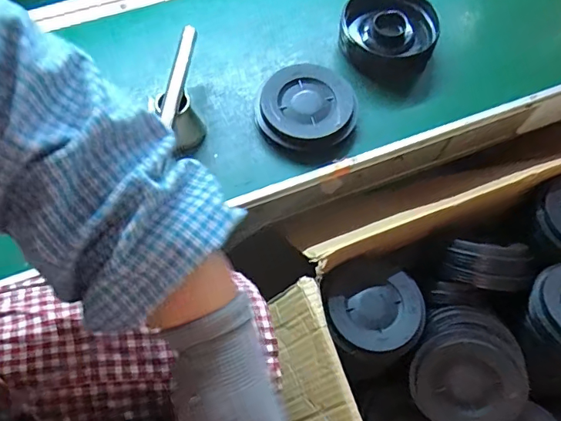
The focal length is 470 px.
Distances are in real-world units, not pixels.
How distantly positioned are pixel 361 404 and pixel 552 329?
24.7 centimetres

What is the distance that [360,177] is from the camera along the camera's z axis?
664 mm

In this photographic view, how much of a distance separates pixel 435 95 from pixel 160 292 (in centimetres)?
48.7

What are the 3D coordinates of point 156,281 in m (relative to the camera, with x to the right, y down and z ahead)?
(-0.064, 0.036, 0.239)

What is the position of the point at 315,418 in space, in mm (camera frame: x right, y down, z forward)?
(37, 218, 491)

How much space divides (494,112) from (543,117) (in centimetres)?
18.9

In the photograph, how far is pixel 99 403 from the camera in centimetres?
33.2

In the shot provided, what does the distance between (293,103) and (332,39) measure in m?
0.138

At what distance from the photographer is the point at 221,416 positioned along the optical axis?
0.248 meters

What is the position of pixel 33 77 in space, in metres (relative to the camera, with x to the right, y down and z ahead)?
(-0.118, -0.063, 0.223)

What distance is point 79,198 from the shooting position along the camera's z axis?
238 millimetres

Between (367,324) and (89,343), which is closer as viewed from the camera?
(89,343)

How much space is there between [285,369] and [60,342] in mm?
257

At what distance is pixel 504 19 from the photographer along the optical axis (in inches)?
27.61

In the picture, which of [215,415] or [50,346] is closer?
[215,415]

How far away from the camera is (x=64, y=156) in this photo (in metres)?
0.225

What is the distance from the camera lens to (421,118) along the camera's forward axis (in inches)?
22.94

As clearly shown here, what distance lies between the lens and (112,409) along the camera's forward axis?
0.333m

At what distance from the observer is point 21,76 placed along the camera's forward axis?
219 mm

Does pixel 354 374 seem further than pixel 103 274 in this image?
Yes

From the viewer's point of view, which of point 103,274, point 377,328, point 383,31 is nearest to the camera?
point 103,274

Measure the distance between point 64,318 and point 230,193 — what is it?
0.225 meters

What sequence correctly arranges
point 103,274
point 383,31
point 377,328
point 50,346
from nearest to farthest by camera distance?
point 103,274, point 50,346, point 377,328, point 383,31
